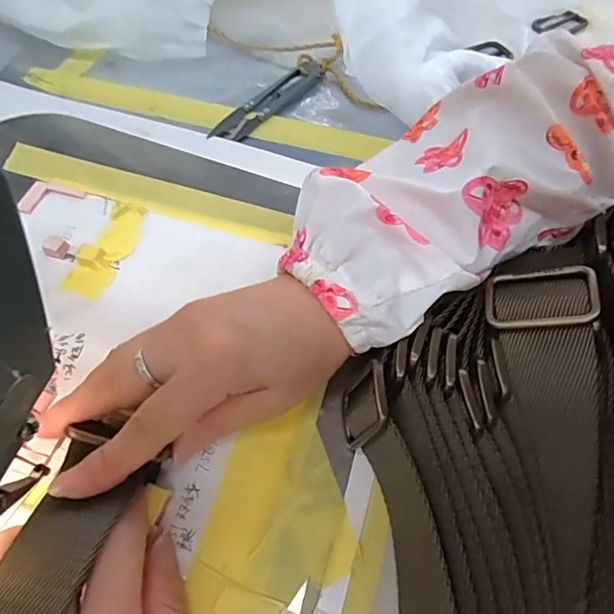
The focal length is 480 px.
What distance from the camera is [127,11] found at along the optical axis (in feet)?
1.206

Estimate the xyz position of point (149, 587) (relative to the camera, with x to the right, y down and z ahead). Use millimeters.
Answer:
(-59, 105, 181)

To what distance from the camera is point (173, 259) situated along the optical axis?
284 mm

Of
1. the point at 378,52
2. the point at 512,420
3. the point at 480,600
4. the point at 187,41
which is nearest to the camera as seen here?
the point at 480,600

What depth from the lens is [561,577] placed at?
0.168 m

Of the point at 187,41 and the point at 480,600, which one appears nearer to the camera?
the point at 480,600

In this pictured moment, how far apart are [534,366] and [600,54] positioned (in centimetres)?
15.7

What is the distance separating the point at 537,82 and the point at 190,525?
0.846ft

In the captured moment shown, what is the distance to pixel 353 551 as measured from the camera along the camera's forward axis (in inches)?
8.03

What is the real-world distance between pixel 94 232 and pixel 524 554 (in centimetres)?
27.1

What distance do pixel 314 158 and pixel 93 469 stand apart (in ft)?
0.759

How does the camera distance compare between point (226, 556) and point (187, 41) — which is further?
point (187, 41)

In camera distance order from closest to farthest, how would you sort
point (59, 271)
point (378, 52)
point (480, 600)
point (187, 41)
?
point (480, 600) → point (59, 271) → point (378, 52) → point (187, 41)

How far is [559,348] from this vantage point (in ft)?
0.651

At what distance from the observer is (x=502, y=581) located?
17.2 cm

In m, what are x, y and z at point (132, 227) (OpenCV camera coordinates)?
(-0.105, -0.048, 0.291)

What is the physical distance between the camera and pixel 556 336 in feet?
0.654

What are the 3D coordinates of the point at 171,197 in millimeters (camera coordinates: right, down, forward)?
(-85, -69, 303)

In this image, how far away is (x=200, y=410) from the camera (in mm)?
188

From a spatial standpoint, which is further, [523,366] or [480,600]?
[523,366]

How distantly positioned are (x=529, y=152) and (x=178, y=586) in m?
0.236

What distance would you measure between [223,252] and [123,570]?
172 mm

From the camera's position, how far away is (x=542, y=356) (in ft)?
0.657
